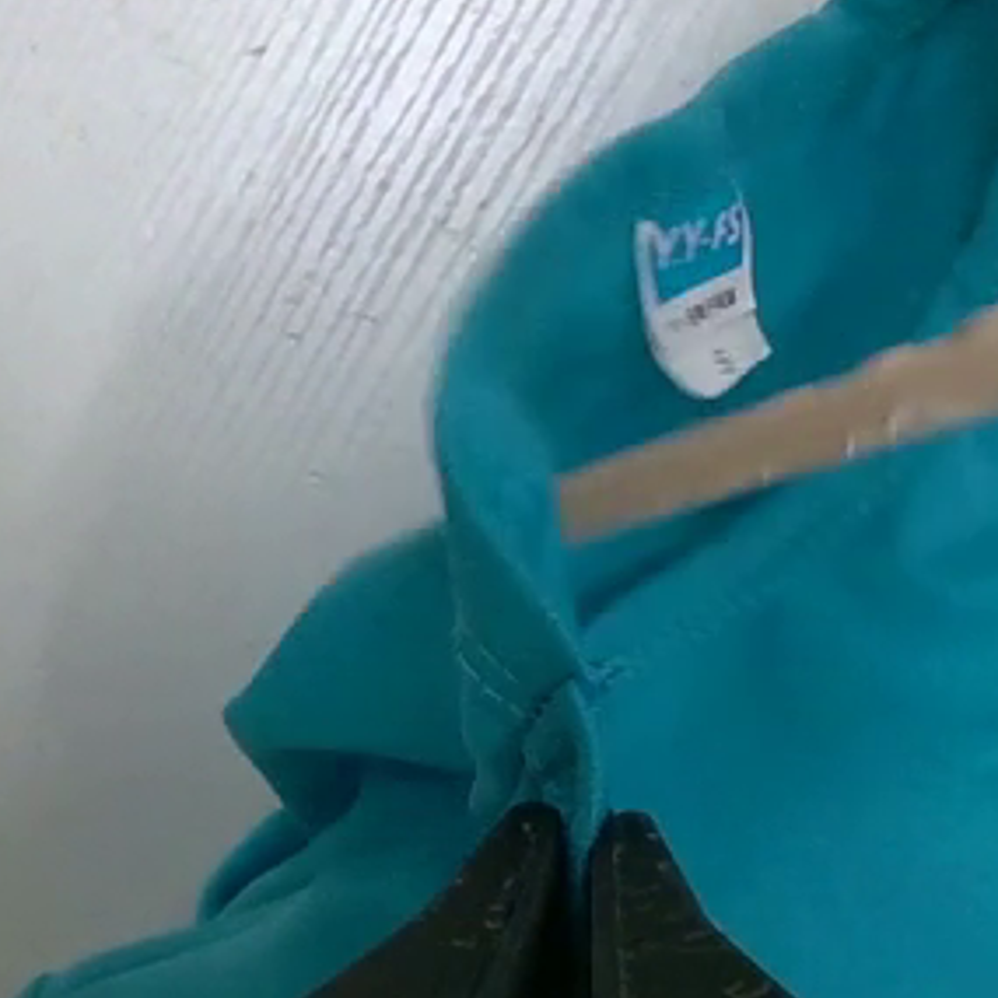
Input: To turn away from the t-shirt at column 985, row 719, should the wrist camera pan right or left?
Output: left
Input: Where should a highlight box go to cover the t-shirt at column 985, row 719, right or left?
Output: right
